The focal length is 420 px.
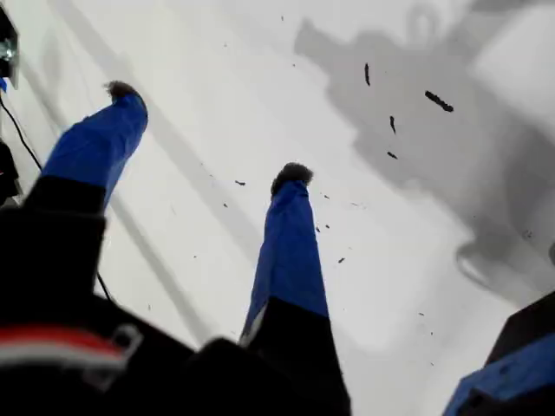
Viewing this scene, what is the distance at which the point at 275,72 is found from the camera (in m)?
0.257

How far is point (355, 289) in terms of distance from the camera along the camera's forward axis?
0.894ft

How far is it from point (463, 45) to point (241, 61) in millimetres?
136

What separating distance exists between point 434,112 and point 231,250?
0.201m

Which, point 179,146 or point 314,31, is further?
point 179,146

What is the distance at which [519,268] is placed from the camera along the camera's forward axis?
20.0 cm

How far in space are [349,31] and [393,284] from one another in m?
0.143

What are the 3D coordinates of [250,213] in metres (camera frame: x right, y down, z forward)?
(-0.019, 0.004, 0.318)

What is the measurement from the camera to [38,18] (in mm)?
450

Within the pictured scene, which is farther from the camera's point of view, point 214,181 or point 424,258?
point 214,181

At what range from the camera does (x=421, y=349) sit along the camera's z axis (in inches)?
10.00

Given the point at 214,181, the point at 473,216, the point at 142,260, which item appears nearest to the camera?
the point at 473,216

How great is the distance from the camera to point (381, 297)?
0.854 ft

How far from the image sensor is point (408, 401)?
27.5cm

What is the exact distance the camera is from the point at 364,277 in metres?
0.264

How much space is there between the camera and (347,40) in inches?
8.66

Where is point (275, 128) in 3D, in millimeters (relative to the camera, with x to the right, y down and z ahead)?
(0, -51, 273)

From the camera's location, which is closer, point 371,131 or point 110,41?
point 371,131

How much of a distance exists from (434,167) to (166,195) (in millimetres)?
251

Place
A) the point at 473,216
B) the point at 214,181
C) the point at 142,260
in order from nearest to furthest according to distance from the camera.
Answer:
the point at 473,216
the point at 214,181
the point at 142,260

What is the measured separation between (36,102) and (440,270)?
51.4 cm

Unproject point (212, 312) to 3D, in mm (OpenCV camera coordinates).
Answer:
(-60, 100, 406)

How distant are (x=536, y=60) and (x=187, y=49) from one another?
0.217 metres
